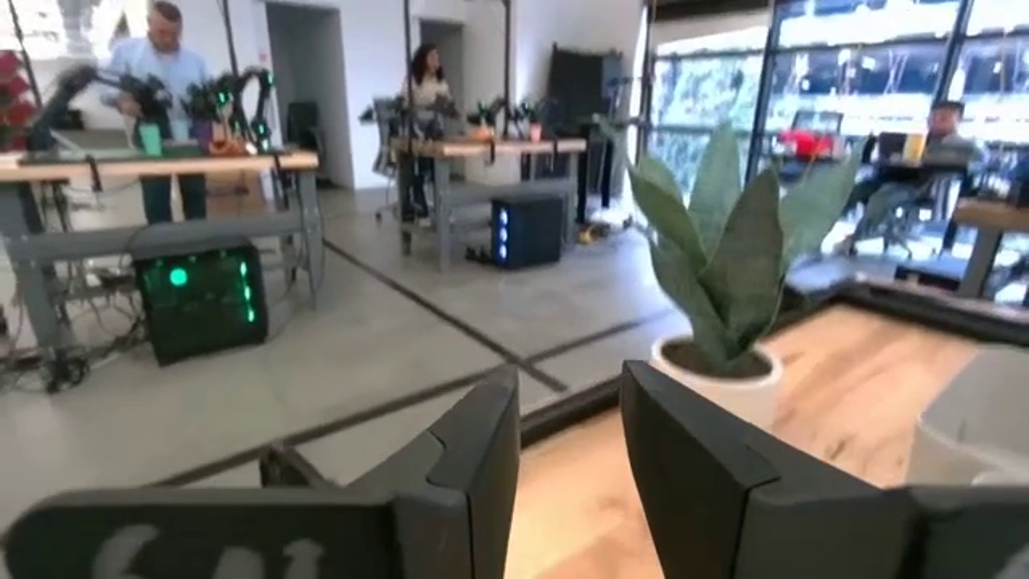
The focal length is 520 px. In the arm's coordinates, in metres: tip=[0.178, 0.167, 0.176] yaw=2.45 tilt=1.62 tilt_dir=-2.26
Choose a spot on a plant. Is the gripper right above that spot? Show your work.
Plant: at (730, 240)
Where the gripper would land: below the image
Error right in the image ≈ 0.120 m
Error up in the image ≈ 0.217 m
Image right, in the arm's axes = (cos(yaw), sin(yaw)) = (cos(2.45), sin(2.45)) = (-0.770, 0.638)
Image up, in the arm's axes = (-sin(yaw), cos(yaw)) = (-0.638, -0.770)
Move = error right × image right + error up × image up = 0.120 × (-0.770, 0.638) + 0.217 × (-0.638, -0.770) = (-0.231, -0.091) m
Goal = tip + move = (0.178, 0.167) + (-0.231, -0.091) = (-0.053, 0.076) m
Distance to move = √((-0.231)² + (-0.091)²) = 0.248 m
Lined up (within 0.02 m)? 0.248 ≥ 0.02, so no
